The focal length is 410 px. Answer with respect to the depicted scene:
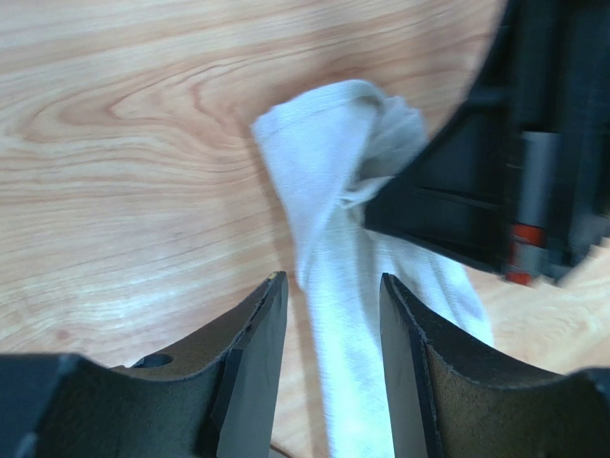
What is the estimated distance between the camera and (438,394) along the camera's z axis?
6.3cm

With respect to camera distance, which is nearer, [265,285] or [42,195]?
[265,285]

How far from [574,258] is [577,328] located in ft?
0.58

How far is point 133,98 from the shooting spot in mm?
204

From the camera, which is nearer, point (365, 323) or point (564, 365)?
point (365, 323)

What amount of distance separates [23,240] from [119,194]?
47mm

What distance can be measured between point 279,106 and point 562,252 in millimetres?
138

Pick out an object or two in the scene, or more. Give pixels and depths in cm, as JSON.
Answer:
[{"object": "cloth", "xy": [333, 181], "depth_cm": 19.7}]

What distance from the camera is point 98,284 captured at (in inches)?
8.14

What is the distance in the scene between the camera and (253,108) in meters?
0.21

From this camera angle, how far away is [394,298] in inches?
4.62

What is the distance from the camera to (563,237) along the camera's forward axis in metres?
0.12

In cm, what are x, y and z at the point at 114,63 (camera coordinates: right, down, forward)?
(-9.0, -7.8, 20.2)

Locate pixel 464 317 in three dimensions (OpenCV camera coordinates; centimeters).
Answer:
(9.2, 5.0, 22.9)

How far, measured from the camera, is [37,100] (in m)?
0.20

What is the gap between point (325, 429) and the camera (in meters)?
0.23

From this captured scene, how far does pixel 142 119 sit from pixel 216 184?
46 mm

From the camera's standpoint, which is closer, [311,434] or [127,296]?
[127,296]
